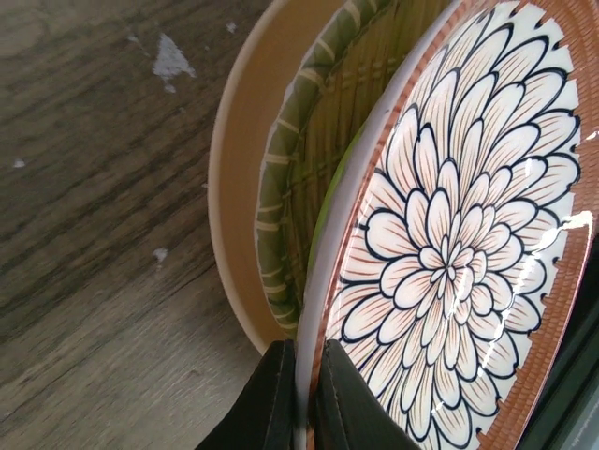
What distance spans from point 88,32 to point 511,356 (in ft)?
0.801

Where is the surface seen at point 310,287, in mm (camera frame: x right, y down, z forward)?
(1, 12, 74)

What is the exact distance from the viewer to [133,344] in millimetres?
145

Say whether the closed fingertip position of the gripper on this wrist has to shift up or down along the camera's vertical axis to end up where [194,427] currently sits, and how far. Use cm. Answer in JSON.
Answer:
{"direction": "down", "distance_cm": 5.1}

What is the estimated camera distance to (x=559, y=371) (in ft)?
0.889

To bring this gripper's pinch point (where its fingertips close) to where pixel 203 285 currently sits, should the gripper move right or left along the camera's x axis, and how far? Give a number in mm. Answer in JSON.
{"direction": "left", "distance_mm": 43}

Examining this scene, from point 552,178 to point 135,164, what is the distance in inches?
7.36

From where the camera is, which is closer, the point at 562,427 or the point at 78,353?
the point at 78,353

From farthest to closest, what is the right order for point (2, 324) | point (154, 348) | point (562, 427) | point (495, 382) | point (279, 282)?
point (562, 427) → point (495, 382) → point (154, 348) → point (2, 324) → point (279, 282)

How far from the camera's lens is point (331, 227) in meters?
0.073

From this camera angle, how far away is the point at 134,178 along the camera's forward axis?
143 millimetres

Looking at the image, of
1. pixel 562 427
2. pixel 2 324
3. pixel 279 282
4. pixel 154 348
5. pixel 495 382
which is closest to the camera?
pixel 279 282

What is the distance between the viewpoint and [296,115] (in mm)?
90

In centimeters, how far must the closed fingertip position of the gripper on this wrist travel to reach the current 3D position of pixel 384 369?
5.9

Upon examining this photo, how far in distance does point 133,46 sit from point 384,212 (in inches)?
4.53

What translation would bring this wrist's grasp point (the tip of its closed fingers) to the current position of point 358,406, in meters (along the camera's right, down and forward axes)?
(0.008, -0.006, -0.035)

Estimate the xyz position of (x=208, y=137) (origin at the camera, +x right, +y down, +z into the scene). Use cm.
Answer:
(-4.0, -3.8, 15.4)

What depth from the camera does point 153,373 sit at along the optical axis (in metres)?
0.149

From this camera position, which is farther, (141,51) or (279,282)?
(141,51)

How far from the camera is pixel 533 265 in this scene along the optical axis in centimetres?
19.3

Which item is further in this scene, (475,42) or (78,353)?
(78,353)

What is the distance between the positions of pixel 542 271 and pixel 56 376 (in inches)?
9.01

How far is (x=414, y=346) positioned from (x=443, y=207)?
0.195 feet

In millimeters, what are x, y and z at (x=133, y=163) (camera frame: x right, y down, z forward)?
(-66, -25, 142)

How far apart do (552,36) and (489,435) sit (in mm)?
180

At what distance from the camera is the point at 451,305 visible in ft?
0.553

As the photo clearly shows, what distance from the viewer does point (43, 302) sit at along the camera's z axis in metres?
0.131
